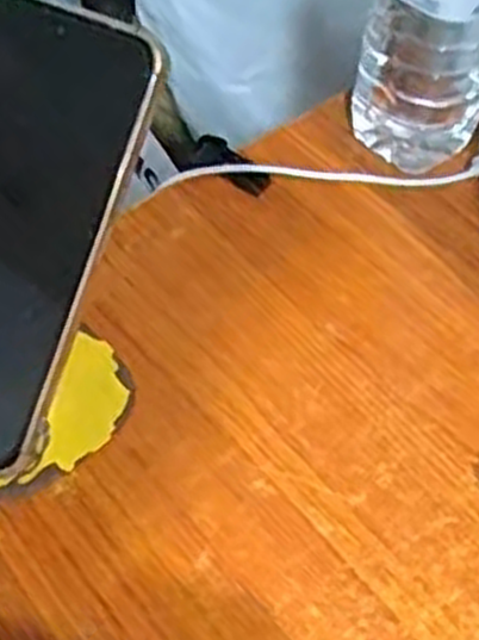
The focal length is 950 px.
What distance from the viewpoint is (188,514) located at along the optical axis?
0.395m

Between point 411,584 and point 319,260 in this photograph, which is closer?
point 411,584

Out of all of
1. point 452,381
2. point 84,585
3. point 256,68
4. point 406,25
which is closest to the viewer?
point 84,585

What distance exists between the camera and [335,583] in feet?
1.250

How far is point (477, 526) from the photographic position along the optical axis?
0.399m

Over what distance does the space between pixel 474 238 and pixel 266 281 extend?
11.3 centimetres

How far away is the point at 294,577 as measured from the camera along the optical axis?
38.1cm

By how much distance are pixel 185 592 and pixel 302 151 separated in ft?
0.846

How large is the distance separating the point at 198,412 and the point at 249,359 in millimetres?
38

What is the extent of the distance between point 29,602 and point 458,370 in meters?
0.215

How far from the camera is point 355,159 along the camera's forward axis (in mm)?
528

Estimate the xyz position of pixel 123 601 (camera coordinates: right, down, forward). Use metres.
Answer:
(-0.045, 0.110, 0.374)

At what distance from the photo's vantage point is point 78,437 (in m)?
0.411

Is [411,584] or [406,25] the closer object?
[411,584]

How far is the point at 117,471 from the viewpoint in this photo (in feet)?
1.336

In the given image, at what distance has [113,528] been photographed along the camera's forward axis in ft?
1.285

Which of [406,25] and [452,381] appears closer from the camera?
[452,381]

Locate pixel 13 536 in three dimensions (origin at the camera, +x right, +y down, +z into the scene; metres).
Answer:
(-0.091, 0.088, 0.386)

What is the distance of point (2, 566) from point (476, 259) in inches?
10.70

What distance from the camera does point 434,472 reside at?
414 mm

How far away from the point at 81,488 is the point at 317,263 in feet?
0.537

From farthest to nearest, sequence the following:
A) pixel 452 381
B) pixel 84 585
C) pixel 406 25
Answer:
pixel 406 25, pixel 452 381, pixel 84 585

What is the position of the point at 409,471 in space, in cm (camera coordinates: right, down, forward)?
(7.3, 6.5, 41.3)
